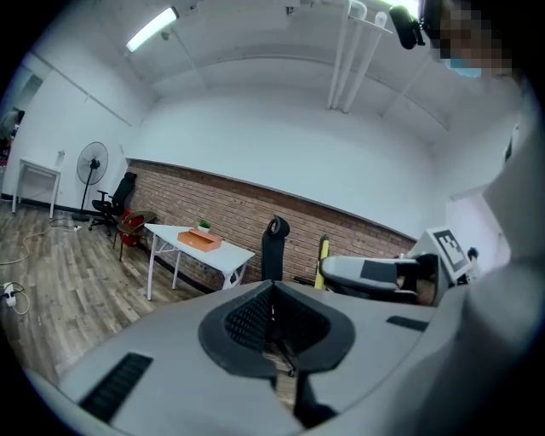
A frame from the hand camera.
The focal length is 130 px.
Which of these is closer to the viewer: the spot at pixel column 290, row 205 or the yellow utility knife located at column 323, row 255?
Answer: Pretty sure it's the yellow utility knife located at column 323, row 255.
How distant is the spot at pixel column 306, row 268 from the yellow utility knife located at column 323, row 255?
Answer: About 4.3 feet.
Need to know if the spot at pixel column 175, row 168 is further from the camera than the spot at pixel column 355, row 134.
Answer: Yes.
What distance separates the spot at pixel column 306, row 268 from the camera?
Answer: 4.4 feet, roughly.
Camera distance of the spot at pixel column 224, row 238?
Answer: Estimated at 4.7 feet.
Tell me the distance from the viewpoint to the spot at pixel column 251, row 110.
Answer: It's 4.8 feet away.
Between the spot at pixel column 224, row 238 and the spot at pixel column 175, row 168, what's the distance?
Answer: Close to 4.5 feet.
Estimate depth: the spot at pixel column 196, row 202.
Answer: The spot at pixel column 196, row 202 sits about 5.0 feet away.
